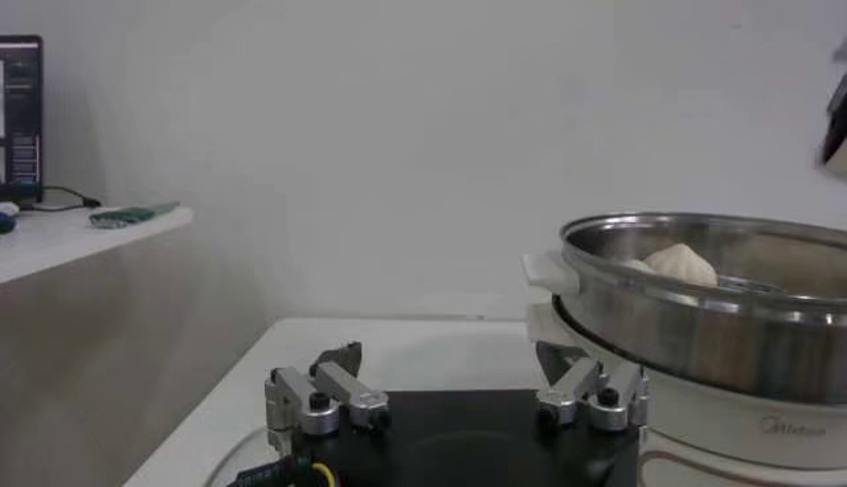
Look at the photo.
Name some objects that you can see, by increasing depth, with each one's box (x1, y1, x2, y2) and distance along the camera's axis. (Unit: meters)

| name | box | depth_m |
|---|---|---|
| white electric steamer pot | [524, 213, 847, 487] | 0.284 |
| white steamed bun | [645, 244, 717, 286] | 0.456 |
| black computer monitor | [0, 36, 44, 199] | 0.669 |

